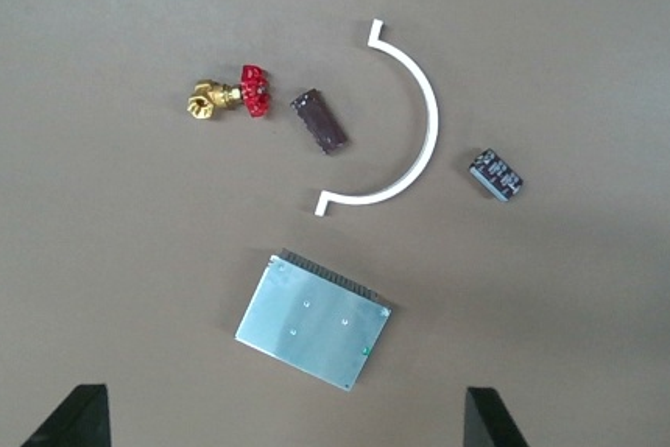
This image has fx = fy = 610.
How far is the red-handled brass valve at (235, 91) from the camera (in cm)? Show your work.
Real size ≈ 7.6 cm
Edge pixels: (191, 94), (267, 90)
Size in the image = sqrt((267 - 191)^2 + (94 - 90)^2) = 76 px
Distance from the camera = focal length * real size / size in the image = 610 * 7.6 / 76 = 61.0 cm
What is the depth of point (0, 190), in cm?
64.7
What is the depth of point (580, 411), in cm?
64.0
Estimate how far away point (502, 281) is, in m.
0.623
